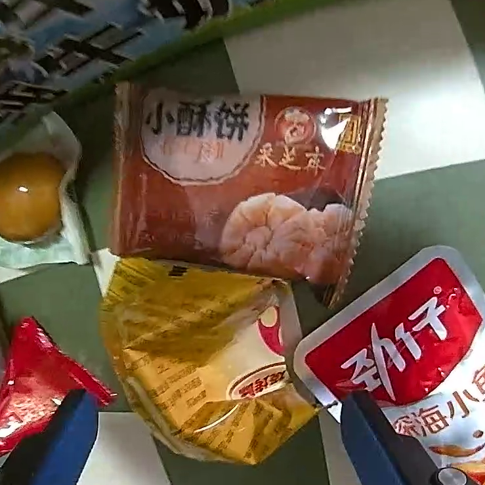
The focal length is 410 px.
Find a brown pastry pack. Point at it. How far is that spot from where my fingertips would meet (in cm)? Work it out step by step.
Where the fingertips would meet: at (222, 400), depth ≈ 12.9 cm
Brown pastry pack: at (241, 185), depth ≈ 13.2 cm
Ahead = object depth - fingertip depth = 13.2 - 12.9 = 0.3 cm
Right of the fingertips ≈ 0.6 cm
Down from the fingertips ≈ -7.1 cm
Distance = sqrt(ahead^2 + right^2 + down^2) = sqrt(0.3^2 + 0.6^2 + (-7.1)^2) = 7.1 cm
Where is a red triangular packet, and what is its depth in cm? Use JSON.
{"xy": [31, 388], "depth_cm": 17.9}
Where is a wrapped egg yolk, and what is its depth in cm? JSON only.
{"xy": [24, 198], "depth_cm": 14.9}
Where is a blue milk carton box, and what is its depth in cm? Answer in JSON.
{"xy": [11, 8], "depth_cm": 6.4}
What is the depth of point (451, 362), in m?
0.121
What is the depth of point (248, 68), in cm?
12.4
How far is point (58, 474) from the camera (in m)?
0.080
